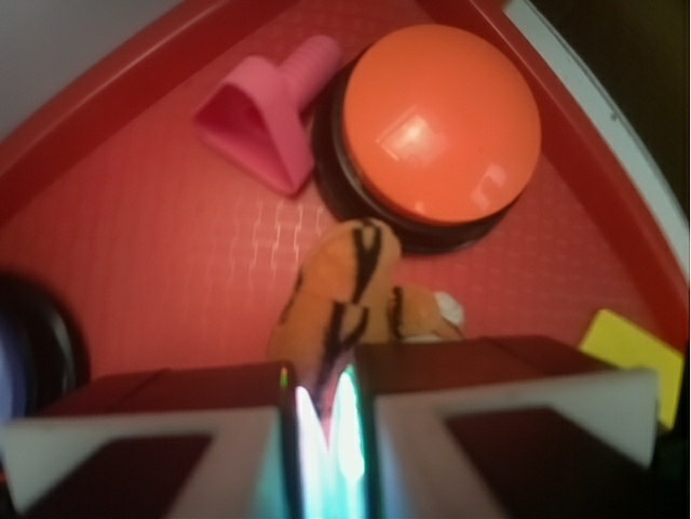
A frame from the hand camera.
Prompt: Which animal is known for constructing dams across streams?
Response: The beaver

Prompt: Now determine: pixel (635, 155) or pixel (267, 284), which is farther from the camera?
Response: pixel (635, 155)

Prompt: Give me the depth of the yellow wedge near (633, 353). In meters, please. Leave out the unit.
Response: 0.154

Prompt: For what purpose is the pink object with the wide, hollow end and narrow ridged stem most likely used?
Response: It resembles a funnel, which is normally used to guide liquid or loose material into a narrow opening.

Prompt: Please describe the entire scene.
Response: A gripper is positioned over a red tray, with its two jaws at the bottom of the view around part of a plush item that is orange with black stripes. Near it are a round orange dome on a black base, a pink funnel-like object and a yellow piece. A dark round object with a blue center is partly visible at the left edge.

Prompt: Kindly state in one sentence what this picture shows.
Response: The picture shows a gripper reaching for a striped plush item in a red tray that also holds several colorful objects.

